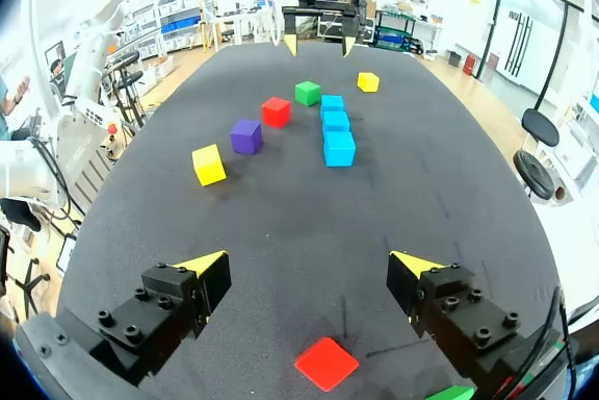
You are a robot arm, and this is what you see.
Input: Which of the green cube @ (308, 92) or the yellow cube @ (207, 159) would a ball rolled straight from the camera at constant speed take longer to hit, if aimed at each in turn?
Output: The green cube.
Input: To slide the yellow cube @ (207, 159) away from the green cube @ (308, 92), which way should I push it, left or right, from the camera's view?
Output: Left.
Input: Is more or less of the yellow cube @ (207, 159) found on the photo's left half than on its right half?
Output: More.
